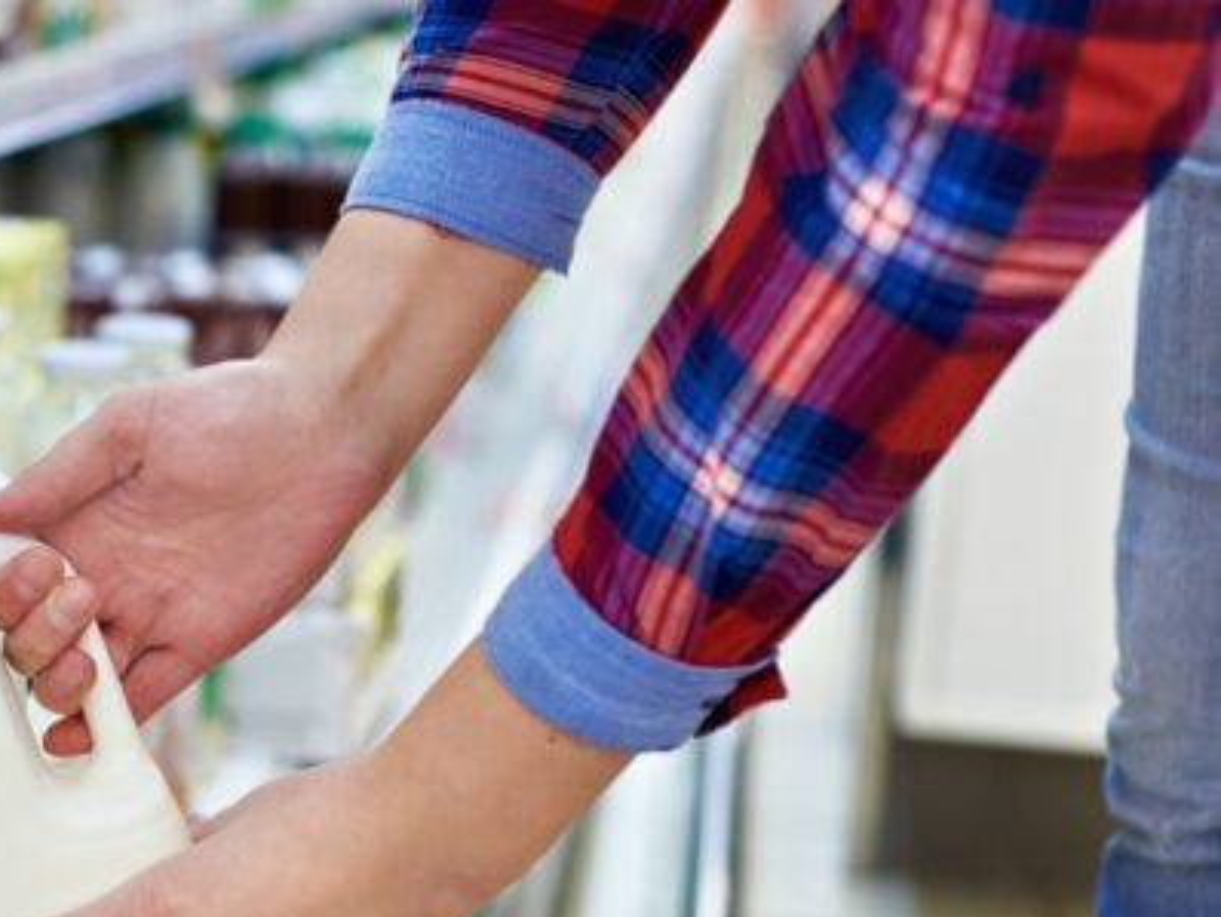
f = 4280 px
What's the camera's distance to the plastic milk jug located at (10, 884)? Measure in metres. Digits only.
1.3
Based on this photo, what's the distance between the blue shirt cuff located at (596, 670) and the plastic milk jug located at (10, 884)? Measure in metres. Digits only.
0.2
depth from camera for the blue shirt cuff located at (596, 670)
Measure in metres. Digits only.
1.3
